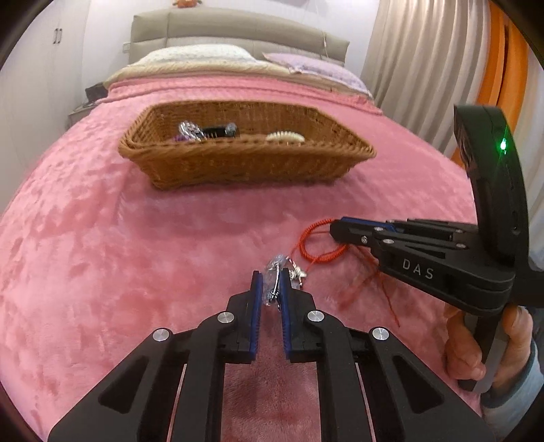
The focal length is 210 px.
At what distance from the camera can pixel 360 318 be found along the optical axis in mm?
134

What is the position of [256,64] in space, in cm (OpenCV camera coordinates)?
(-8.8, -87.7, 89.2)

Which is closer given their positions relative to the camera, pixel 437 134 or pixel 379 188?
pixel 379 188

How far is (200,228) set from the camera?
169mm

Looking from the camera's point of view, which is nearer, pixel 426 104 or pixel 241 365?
pixel 241 365

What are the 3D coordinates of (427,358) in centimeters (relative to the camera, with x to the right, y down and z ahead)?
(12.6, 10.8, 10.8)

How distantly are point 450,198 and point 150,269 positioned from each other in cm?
56.5

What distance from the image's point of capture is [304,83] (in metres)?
1.034

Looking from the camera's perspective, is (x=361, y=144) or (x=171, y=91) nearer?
(x=361, y=144)

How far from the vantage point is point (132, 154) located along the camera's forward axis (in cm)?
13.6

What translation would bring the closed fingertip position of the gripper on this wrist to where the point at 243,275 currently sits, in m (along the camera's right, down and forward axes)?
(-0.020, 0.001, 0.015)

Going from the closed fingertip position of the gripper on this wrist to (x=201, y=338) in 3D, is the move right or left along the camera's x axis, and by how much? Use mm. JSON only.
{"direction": "left", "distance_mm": 25}

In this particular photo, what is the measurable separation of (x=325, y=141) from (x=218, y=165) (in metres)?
0.193

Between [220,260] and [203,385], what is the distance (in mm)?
111

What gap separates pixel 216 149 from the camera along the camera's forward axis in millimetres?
157

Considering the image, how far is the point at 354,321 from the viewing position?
0.132m

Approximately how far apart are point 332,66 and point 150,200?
1.524 metres

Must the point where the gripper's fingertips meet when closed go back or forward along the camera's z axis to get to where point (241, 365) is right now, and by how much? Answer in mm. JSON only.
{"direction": "back", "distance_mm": 31}

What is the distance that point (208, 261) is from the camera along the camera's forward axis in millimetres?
148

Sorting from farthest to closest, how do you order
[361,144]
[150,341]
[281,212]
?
[361,144] → [281,212] → [150,341]

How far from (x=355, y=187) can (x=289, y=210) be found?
123 mm

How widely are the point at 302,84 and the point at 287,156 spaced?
1.149 metres

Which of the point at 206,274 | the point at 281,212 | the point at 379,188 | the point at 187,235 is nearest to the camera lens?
the point at 206,274

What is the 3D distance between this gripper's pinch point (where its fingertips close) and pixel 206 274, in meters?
0.047

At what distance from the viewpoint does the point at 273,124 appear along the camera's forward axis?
0.325m

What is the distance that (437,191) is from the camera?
1.180 feet

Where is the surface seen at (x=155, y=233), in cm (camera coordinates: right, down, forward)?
(-9.6, 0.7, 15.4)
